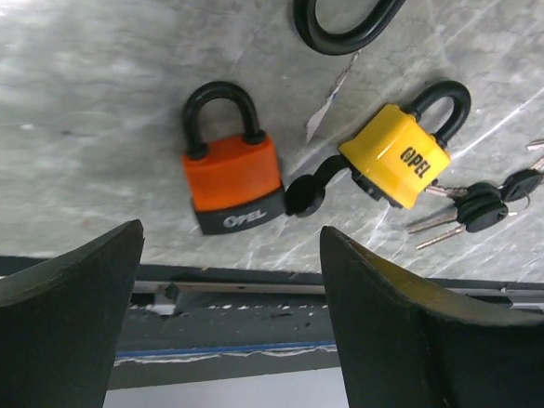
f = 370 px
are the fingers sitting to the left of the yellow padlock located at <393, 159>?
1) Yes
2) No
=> 1
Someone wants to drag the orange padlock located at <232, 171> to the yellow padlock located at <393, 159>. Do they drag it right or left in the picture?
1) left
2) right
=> 2
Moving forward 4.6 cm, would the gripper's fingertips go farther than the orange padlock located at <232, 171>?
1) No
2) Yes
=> 2
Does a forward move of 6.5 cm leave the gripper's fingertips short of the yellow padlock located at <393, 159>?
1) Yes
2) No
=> 2
